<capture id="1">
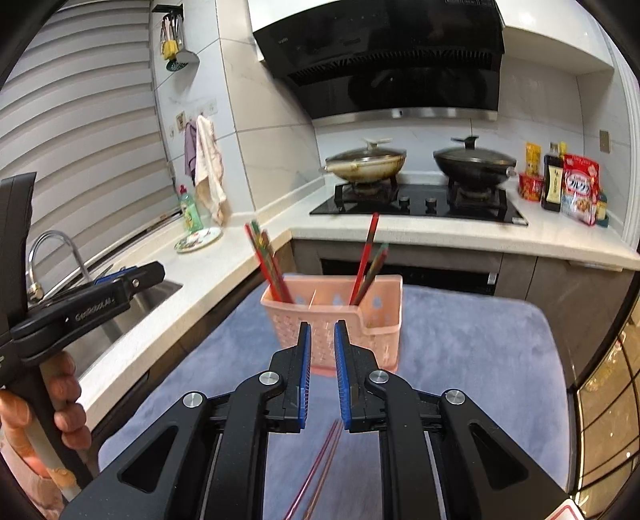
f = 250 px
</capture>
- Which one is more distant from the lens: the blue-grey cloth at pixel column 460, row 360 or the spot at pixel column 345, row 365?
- The blue-grey cloth at pixel column 460, row 360 is deeper.
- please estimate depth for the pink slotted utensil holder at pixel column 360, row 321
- Close to 0.296 m.
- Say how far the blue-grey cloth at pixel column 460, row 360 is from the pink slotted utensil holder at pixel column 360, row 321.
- Close to 0.207 m.
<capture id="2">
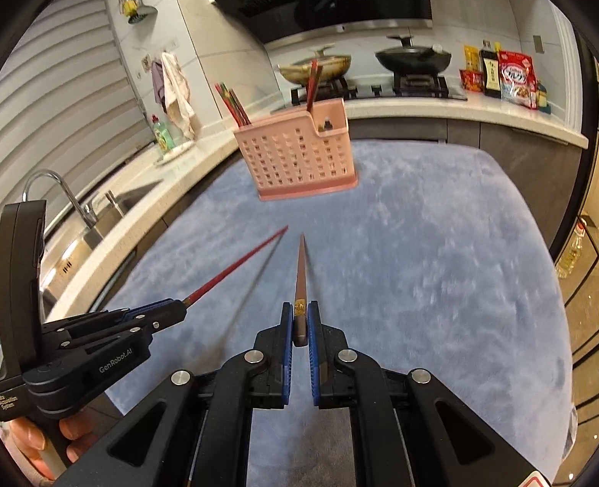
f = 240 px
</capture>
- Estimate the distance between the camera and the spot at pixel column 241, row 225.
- I'd say 0.397 m.
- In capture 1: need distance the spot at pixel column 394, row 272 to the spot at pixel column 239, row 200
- ~0.612 m
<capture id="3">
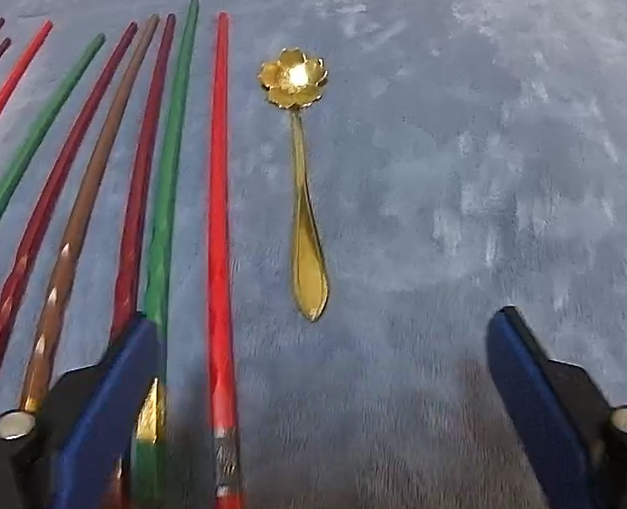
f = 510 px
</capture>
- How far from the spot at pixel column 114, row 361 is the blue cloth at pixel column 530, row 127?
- Looks like 0.185 m.
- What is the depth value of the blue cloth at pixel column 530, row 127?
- The depth is 0.201 m.
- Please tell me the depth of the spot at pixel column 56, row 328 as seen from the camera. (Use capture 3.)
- Estimated at 0.165 m.
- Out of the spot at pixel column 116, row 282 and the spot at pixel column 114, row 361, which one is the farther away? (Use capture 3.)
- It's the spot at pixel column 116, row 282.
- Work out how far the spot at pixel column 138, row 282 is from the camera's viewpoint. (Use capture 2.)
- Close to 0.365 m.
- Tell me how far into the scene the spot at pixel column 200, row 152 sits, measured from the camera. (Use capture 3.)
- Its depth is about 0.202 m.
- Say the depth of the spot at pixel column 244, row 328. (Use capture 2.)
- Looks like 0.248 m.
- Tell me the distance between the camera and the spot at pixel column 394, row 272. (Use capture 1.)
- Depth: 0.761 m.
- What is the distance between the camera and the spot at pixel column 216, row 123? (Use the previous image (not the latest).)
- It's about 0.849 m away.
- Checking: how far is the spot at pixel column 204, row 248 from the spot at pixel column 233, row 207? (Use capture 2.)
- Around 0.112 m.
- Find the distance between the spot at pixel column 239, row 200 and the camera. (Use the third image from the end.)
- It's roughly 0.871 m from the lens.
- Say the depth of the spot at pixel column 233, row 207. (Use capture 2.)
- The spot at pixel column 233, row 207 sits about 0.453 m away.
